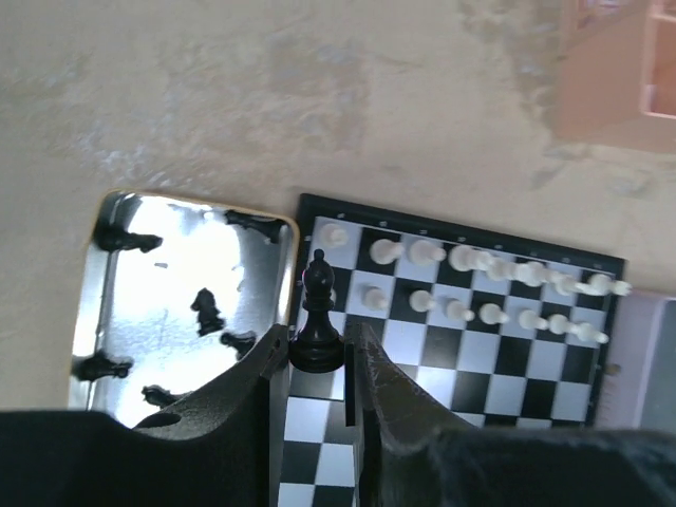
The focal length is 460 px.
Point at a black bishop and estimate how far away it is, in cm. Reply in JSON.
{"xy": [319, 307], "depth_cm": 14.1}
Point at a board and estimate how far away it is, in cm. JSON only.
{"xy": [486, 386], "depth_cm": 35.6}
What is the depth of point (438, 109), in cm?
34.9
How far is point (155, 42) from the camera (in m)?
0.299
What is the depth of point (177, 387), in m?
0.315
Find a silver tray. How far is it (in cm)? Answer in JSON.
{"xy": [169, 290], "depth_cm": 30.9}
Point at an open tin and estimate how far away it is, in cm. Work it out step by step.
Pixel: (95, 317)
Endpoints: (171, 392), (199, 201)
Size in pixels = √((199 − 171)² + (392 − 201)²) = 193 px
True size ≈ 13.4 cm
Depth = focal length × true size ÷ size in pixels = 460 × 13.4 ÷ 193 = 31.9 cm
